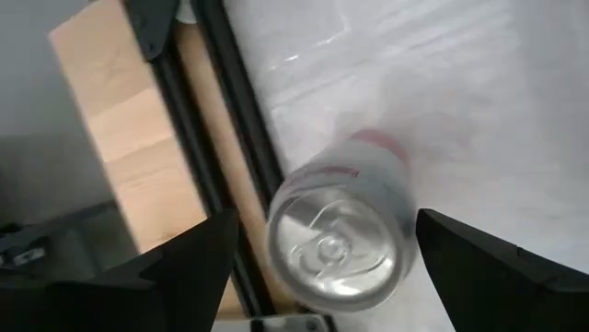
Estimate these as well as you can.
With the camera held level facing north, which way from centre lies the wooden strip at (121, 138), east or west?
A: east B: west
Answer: B
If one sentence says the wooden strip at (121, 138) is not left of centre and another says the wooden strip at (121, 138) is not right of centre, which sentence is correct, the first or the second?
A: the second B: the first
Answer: A
